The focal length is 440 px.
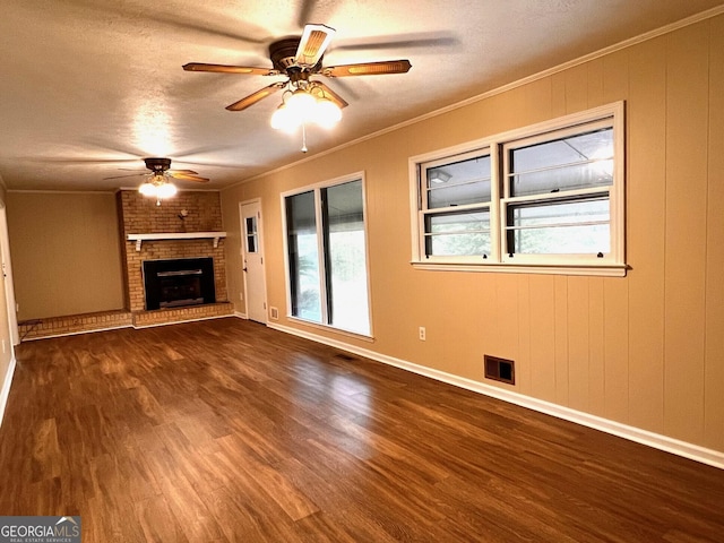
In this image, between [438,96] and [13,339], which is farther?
[13,339]

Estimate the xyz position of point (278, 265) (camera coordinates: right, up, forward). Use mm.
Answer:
(-1212, 91, 6445)

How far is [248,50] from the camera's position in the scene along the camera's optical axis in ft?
7.97

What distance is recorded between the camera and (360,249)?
496cm

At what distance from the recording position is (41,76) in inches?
103

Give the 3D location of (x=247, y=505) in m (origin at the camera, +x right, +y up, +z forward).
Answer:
(-0.57, -1.16, 2.19)

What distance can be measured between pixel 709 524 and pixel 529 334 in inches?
58.2

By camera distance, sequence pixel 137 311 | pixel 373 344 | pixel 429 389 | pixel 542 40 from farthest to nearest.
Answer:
pixel 137 311, pixel 373 344, pixel 429 389, pixel 542 40

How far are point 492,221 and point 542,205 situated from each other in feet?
1.28

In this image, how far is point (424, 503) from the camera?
213 cm

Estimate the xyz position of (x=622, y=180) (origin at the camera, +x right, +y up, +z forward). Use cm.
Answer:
(154, 54, 261)

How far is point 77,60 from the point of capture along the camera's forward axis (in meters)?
2.43

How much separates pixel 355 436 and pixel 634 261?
202 cm

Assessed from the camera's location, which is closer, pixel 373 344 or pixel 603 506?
pixel 603 506

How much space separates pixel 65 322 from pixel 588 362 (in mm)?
7272

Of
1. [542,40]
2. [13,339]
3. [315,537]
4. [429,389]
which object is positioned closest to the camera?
[315,537]

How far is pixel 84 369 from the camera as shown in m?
4.84

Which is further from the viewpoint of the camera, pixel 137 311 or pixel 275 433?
pixel 137 311

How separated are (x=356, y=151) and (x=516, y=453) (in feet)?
10.8

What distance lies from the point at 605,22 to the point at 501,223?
1.42 m

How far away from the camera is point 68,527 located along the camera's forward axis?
207cm

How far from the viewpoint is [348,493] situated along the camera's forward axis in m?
2.25

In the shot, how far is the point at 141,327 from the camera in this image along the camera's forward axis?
23.5ft
